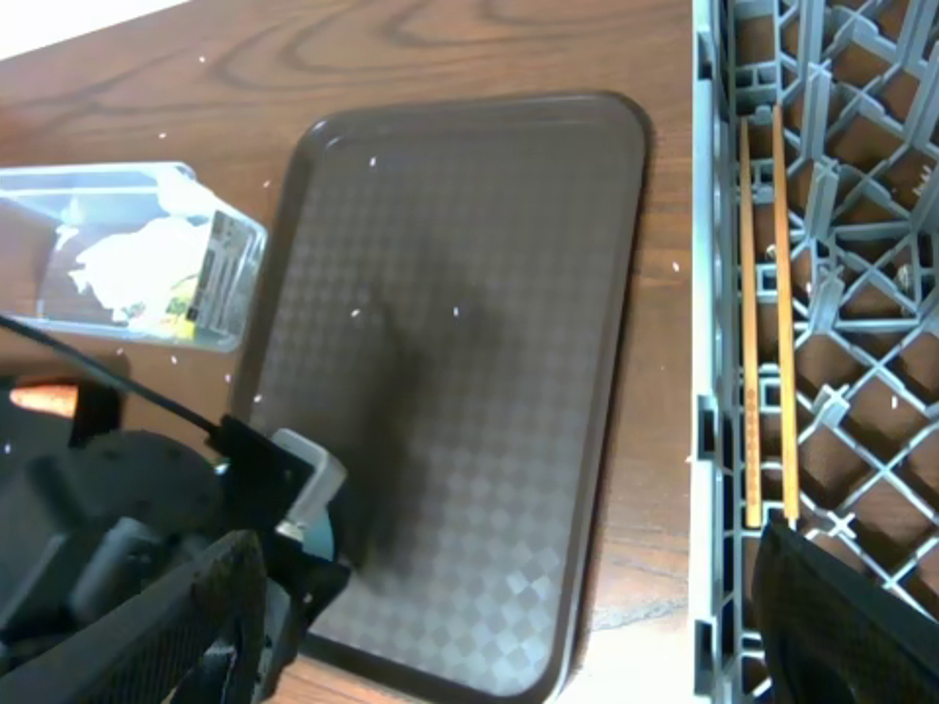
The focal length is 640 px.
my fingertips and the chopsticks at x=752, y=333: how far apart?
About 29.5 cm.

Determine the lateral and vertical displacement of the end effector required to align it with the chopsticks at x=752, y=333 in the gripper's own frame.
13.3 cm right and 6.8 cm down.

